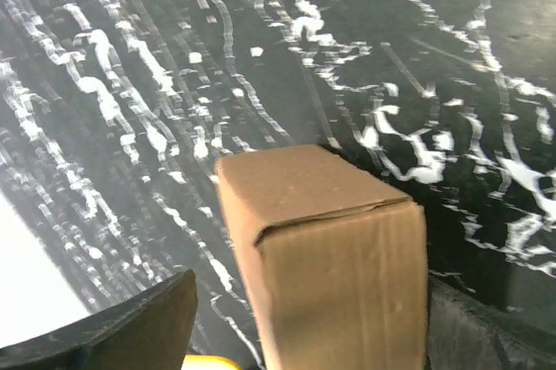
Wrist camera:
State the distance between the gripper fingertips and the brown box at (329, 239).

Looks like 0.041 m.

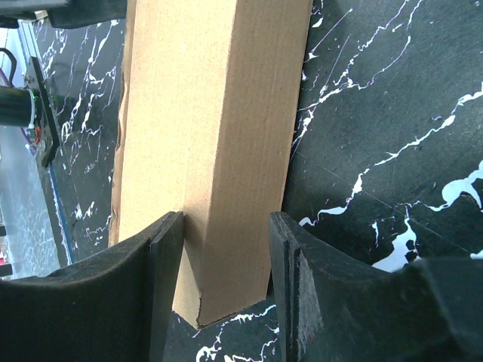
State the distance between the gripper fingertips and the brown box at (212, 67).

Looks like 0.071 m.

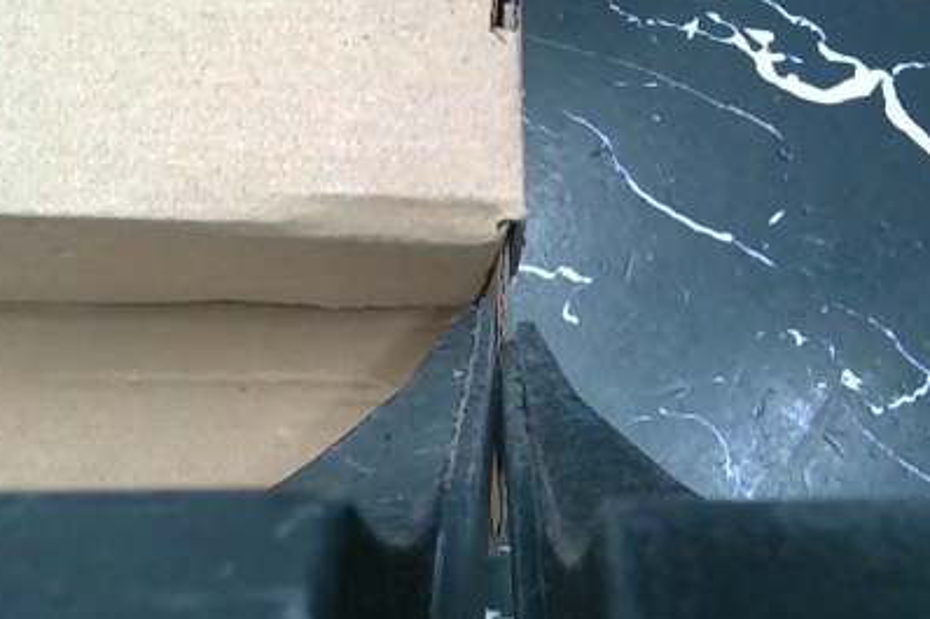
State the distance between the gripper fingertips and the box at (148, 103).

Looks like 0.065 m.

